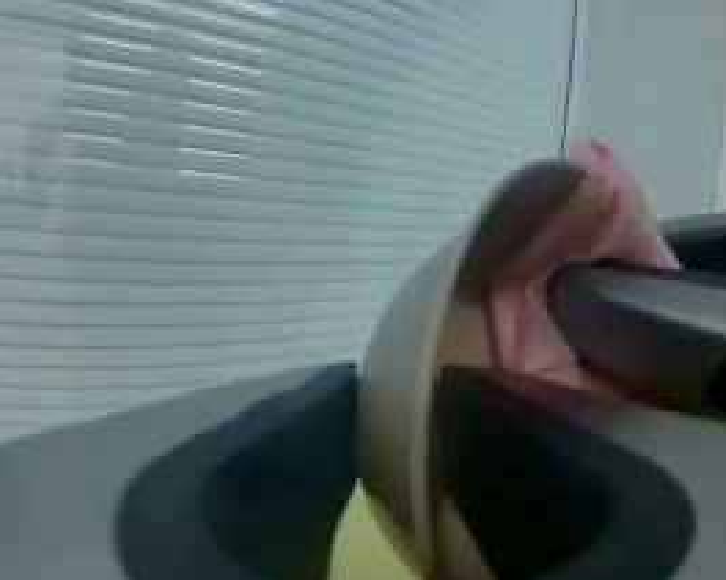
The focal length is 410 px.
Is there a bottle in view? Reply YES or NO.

NO

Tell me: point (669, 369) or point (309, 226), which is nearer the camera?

Point (669, 369)

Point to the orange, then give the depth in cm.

I can't see the orange here.

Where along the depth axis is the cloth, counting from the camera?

Around 11.0 centimetres

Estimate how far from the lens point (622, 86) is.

Around 65.6 centimetres

